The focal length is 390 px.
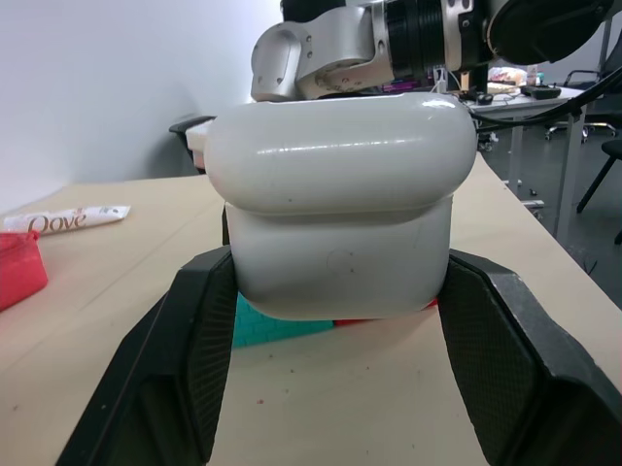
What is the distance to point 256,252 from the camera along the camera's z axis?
0.09 meters

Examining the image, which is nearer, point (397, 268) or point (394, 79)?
point (397, 268)

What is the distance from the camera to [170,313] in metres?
0.07

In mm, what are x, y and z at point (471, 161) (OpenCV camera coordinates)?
(34, -14, 78)

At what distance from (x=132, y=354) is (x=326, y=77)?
10.66 inches

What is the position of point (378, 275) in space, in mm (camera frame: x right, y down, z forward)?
(15, 10, 84)

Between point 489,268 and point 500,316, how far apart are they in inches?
0.61

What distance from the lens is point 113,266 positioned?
0.45 meters

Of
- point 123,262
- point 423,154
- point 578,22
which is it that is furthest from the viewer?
point 123,262

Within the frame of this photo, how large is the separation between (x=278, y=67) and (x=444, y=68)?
0.418 ft

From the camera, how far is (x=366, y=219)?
3.14 inches

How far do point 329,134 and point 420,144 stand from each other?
1.7cm

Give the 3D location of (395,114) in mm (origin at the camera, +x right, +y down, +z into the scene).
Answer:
(17, -23, 76)

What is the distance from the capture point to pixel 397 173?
0.07 metres

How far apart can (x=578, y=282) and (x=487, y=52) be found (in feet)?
0.67

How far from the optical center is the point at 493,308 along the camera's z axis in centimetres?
6.8

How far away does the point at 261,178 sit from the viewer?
2.95 inches

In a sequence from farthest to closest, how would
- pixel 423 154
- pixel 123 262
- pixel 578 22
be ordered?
pixel 123 262 → pixel 578 22 → pixel 423 154

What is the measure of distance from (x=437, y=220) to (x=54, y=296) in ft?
1.45

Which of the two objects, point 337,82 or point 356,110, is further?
point 337,82

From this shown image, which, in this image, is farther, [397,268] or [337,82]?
[337,82]

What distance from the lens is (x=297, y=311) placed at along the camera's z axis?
0.292ft

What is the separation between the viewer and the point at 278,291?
8.7 cm
